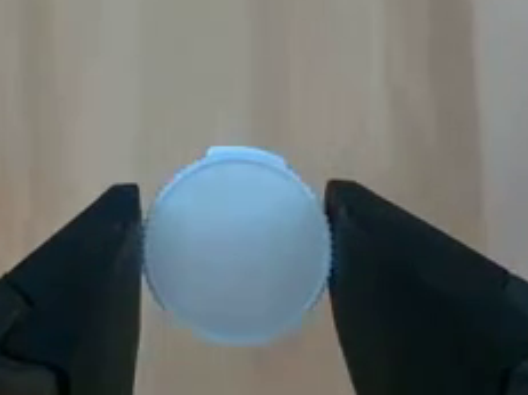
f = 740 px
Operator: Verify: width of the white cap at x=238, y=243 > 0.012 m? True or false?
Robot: True.
